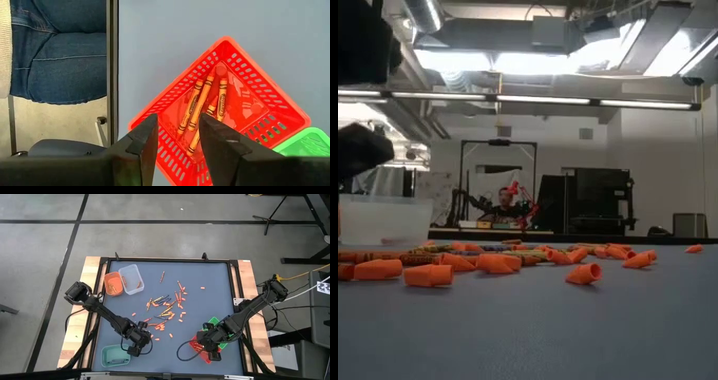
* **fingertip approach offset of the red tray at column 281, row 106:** 0.056m.
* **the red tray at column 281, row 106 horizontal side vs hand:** Right.
